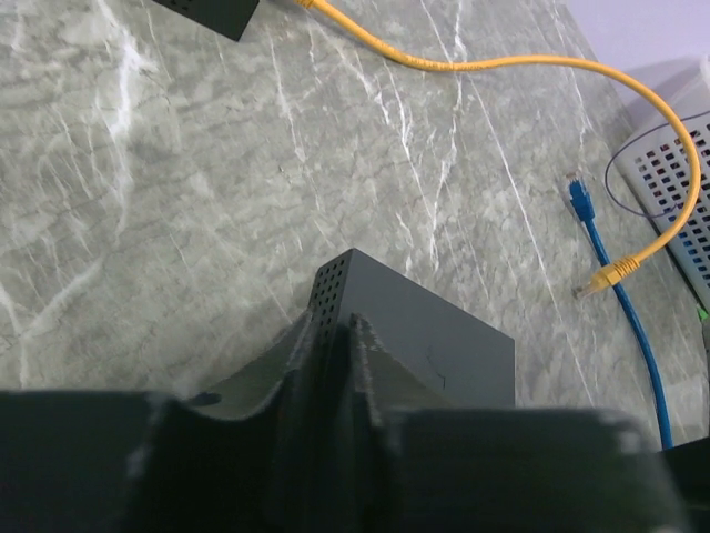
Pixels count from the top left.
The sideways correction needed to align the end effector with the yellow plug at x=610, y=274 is 7.2 inches to the right.
